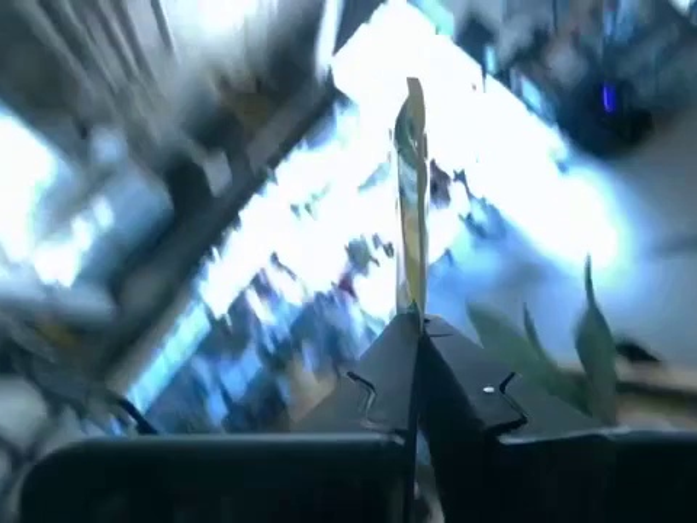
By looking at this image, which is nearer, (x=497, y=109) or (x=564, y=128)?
(x=564, y=128)

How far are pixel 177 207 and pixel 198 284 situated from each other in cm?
73.0

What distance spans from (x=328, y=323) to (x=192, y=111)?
7.114 feet

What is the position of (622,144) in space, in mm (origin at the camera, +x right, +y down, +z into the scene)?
(1953, -835, 3220)

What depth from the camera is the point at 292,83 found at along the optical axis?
4434 millimetres

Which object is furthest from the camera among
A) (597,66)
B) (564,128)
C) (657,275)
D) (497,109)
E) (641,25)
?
(497,109)

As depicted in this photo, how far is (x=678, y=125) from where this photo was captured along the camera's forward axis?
2.834m

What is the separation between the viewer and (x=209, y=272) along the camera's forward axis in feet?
14.425

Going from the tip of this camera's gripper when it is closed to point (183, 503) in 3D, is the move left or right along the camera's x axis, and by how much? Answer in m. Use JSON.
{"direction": "left", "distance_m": 0.030}

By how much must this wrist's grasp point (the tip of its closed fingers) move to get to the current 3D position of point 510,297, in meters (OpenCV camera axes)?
(1.150, 0.237, 3.223)

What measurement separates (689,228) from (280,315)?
2.904 m

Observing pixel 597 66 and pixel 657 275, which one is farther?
pixel 597 66

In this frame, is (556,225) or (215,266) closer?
(556,225)

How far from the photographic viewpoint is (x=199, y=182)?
4.439 m

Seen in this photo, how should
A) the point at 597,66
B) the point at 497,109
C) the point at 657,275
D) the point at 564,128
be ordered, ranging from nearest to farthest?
the point at 657,275, the point at 597,66, the point at 564,128, the point at 497,109

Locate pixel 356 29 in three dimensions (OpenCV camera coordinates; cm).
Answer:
(7.8, -212.5, 430.8)

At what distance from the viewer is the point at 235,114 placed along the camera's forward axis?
14.656ft

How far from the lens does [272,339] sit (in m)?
3.854

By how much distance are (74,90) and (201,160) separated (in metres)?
1.294

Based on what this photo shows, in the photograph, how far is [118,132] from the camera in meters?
3.687

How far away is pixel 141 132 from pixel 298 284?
5.703 feet

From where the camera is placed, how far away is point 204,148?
4456 millimetres

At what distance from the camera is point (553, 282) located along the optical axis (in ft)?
9.435

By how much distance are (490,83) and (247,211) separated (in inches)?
97.20

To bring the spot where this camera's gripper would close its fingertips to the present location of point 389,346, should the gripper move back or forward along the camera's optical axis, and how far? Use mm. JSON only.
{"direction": "back", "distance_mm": 22}

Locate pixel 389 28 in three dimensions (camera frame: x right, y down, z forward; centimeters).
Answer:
(38.2, -213.0, 426.9)

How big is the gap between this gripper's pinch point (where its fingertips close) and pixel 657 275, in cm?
236.3
